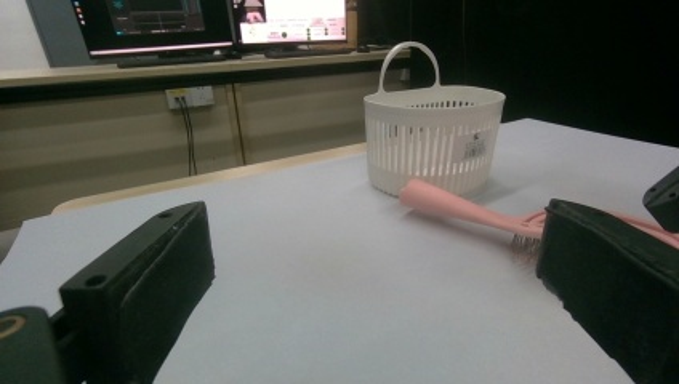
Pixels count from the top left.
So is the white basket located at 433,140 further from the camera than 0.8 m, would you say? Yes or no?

No

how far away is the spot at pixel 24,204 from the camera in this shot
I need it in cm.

Roughly 123.1 cm

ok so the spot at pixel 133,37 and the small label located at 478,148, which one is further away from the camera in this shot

The spot at pixel 133,37

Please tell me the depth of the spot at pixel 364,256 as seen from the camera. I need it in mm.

Roughly 286 mm

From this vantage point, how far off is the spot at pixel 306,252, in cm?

Roughly 29.5 cm

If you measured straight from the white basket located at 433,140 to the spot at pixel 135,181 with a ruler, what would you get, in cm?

Roughly 136.9 cm

